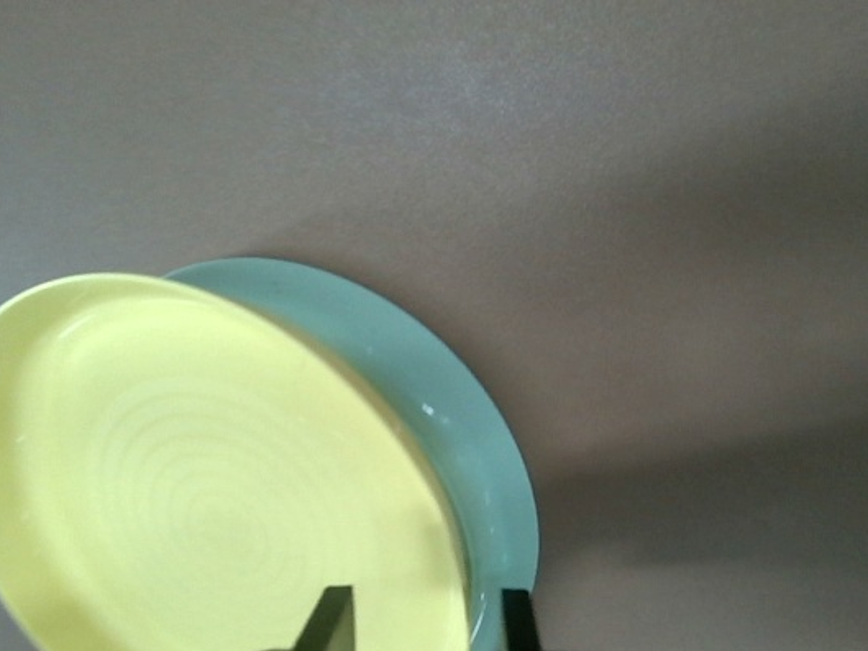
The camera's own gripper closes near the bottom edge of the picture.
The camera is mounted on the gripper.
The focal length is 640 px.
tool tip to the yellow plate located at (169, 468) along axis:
52 mm.
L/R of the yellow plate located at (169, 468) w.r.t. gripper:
Left.
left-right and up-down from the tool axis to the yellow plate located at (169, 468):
Left by 90 mm, up by 30 mm.
